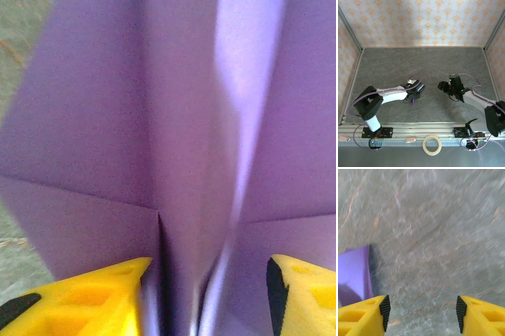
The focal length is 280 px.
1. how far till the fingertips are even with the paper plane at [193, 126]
approximately 3.1 centimetres
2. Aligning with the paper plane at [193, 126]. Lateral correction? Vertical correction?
0.6 centimetres to the left and 4.1 centimetres up
